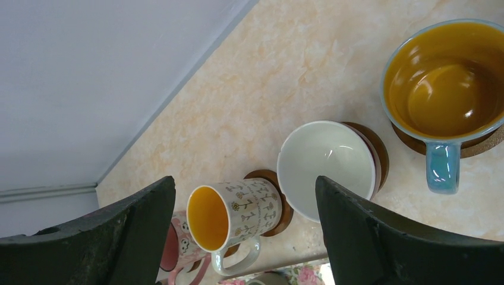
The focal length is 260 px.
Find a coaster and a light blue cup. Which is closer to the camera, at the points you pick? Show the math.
Coaster: pixel (267, 174), depth ≈ 42.3 cm
Light blue cup: pixel (425, 117), depth ≈ 28.1 cm
Depths: 28.1 < 42.3
Closer to the camera: light blue cup
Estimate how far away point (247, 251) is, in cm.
45.9
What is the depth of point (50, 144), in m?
0.660
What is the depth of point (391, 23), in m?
0.315
